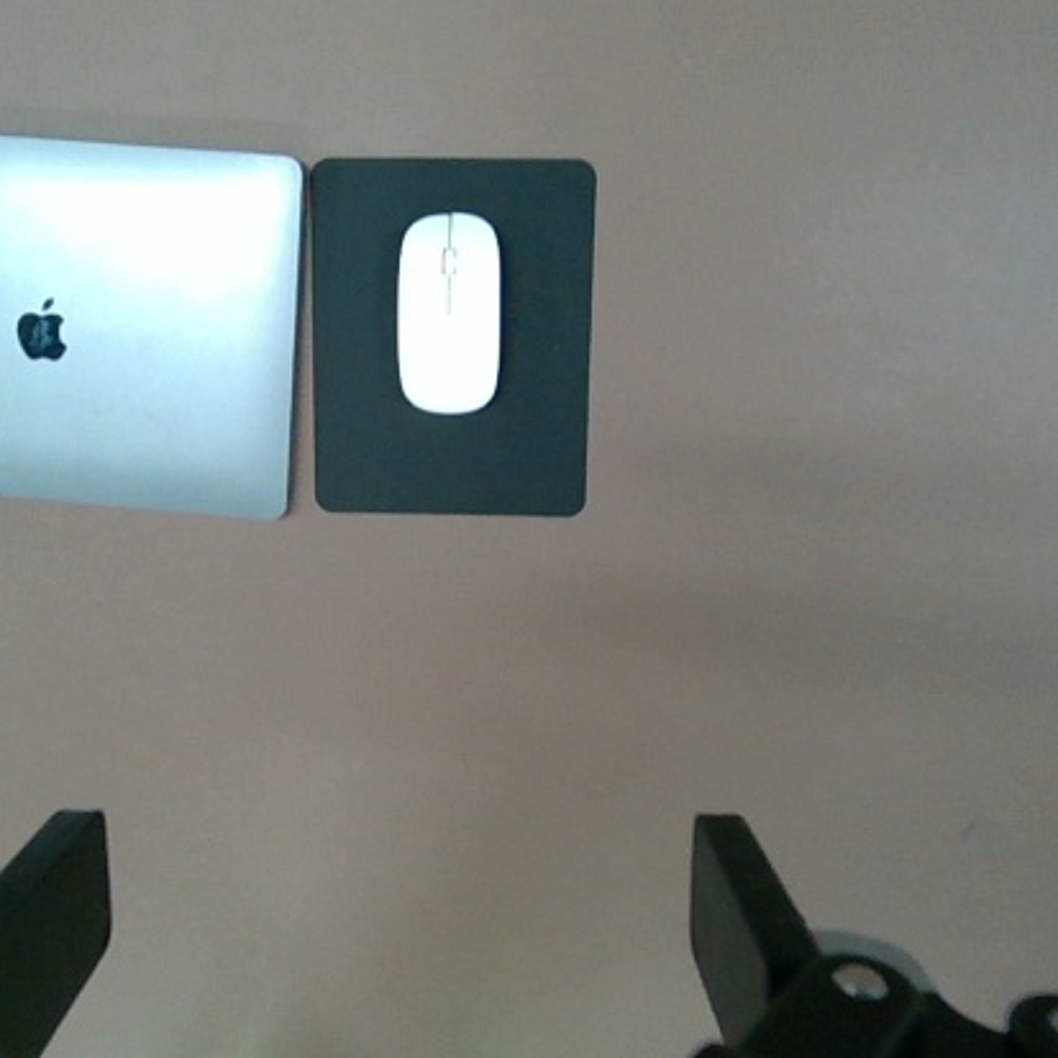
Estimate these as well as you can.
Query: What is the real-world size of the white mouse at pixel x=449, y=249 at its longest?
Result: 11.3 cm
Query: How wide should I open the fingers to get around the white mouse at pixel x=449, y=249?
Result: 5.9 cm
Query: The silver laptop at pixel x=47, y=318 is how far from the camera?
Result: 58.0 cm
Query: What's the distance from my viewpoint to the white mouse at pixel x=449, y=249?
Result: 56.1 cm
